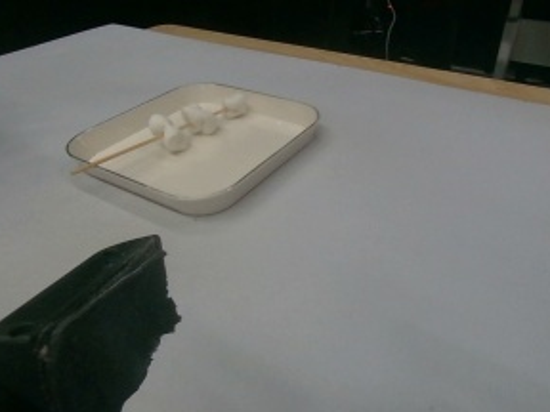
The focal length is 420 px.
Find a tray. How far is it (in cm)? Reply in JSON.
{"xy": [207, 203], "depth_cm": 25.1}
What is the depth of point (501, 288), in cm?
21.2
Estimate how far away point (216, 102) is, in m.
0.385
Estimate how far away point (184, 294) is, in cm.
21.4
